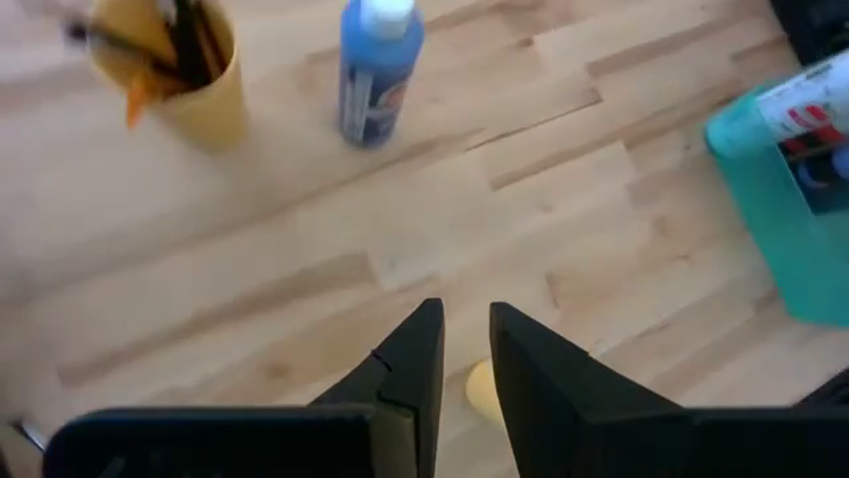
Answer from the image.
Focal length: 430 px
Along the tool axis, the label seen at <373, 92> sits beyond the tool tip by 19.3cm.
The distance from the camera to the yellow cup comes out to 27.2cm.
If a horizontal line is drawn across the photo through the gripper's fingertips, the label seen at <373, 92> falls above it.
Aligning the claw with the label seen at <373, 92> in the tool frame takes 4.6cm left and 5.2cm up.
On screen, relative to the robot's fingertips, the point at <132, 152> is higher.
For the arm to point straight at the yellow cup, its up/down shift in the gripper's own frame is 4.1cm up.
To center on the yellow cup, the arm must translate left.
